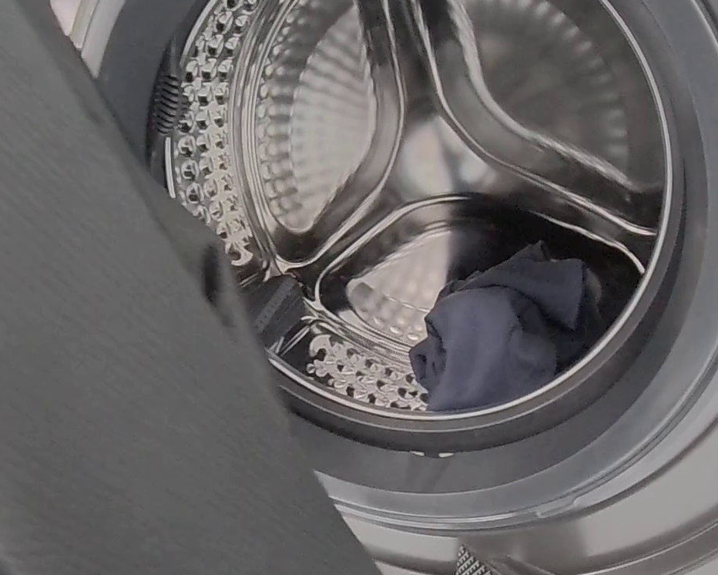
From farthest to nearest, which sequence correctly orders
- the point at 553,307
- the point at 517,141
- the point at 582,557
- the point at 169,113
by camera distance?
the point at 517,141, the point at 553,307, the point at 169,113, the point at 582,557

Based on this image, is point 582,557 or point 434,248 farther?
point 434,248

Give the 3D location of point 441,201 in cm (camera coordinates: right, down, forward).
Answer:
(8.6, -8.9, 42.1)

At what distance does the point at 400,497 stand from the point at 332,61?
16.46 inches

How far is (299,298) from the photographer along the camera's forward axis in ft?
1.67

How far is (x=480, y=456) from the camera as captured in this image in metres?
0.21

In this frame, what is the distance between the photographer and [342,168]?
448mm

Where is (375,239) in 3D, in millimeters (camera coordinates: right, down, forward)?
(20, -56, 473)

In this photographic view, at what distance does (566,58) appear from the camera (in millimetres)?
340

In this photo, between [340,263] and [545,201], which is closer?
[545,201]

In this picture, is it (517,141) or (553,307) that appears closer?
(553,307)

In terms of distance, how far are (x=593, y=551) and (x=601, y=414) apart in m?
0.07

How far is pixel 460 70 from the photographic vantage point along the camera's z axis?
36.0cm

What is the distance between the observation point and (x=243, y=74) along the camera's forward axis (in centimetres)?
42.5

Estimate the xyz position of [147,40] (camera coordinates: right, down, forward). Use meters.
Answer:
(-0.103, -0.135, 0.176)

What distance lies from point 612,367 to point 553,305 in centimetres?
10.8

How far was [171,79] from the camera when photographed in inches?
8.46

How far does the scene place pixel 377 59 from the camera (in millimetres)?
386

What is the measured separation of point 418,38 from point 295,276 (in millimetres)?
316

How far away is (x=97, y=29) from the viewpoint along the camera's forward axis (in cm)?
15.0

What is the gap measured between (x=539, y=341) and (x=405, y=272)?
218mm

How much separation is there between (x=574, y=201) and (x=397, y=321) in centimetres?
24.0

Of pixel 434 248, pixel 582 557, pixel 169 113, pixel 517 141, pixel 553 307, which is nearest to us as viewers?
pixel 582 557
